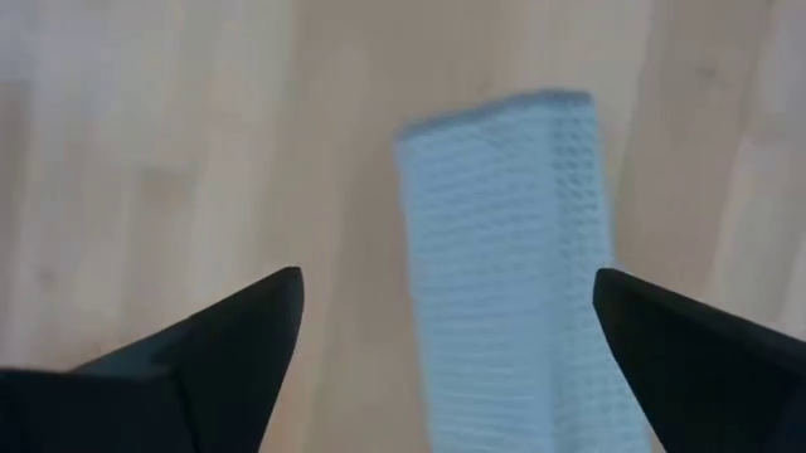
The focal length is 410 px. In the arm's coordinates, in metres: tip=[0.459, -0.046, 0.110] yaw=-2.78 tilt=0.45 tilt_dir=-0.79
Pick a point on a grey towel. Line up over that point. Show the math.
Grey towel: pixel (516, 263)
Spot straight below the gripper: (461, 275)
Gap right in the image ≈ 0.026 m
Gap up in the image ≈ 0.006 m
Image right, in the arm's axes = (cos(yaw), sin(yaw)) = (cos(-2.78), sin(-2.78)) = (-0.935, -0.354)
Image up, in the arm's axes = (-sin(yaw), cos(yaw)) = (0.354, -0.935)
Move = gap right × image right + gap up × image up = 0.026 × (-0.935, -0.354) + 0.006 × (0.354, -0.935) = (-0.022, -0.015) m
New position = tip + move = (0.459, -0.046) + (-0.022, -0.015) = (0.437, -0.061) m
Length of the move = √((-0.022)² + (-0.015)²) = 0.027 m
Lined up before moving (within 0.02 m)? 0.027 ≥ 0.02, so no
